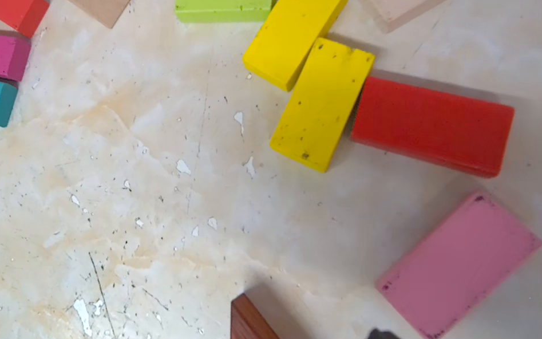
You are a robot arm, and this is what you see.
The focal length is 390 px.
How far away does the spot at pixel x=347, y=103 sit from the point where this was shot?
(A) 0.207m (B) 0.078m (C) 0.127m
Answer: A
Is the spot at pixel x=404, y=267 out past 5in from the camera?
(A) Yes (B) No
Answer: A
